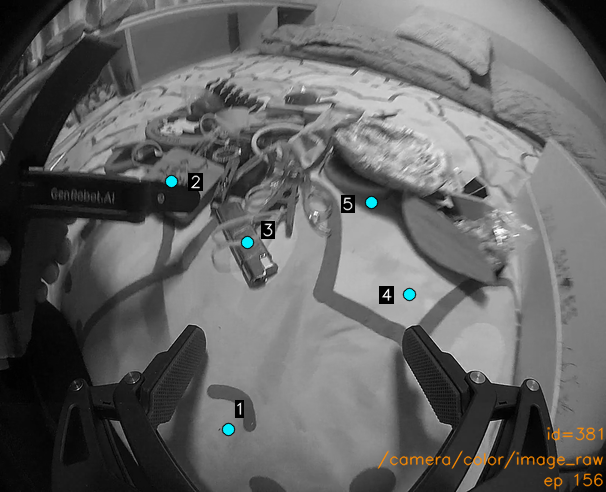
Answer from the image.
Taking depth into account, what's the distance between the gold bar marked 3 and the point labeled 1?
Approximately 0.120 m
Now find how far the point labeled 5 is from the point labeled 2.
Approximately 0.182 m
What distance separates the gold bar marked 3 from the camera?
Approximately 0.159 m
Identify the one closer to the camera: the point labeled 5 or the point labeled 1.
The point labeled 1
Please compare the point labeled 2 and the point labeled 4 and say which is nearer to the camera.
The point labeled 4
